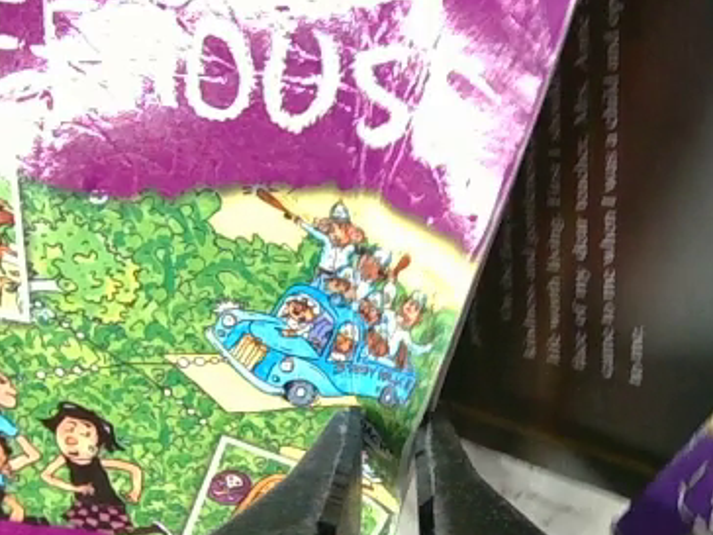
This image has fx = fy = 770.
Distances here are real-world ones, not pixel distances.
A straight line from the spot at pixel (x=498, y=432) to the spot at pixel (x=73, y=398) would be 8.7 centimetres long.
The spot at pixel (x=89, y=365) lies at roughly 15.0 centimetres from the camera.
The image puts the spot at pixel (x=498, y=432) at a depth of 16.2 centimetres.
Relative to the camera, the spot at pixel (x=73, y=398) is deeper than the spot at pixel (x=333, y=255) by 2.2 centimetres.
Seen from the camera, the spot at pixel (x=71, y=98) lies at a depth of 13.1 centimetres.
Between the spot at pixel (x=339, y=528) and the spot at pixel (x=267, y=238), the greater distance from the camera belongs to the spot at pixel (x=267, y=238).
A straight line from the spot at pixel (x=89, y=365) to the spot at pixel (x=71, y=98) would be 5.0 centimetres long.
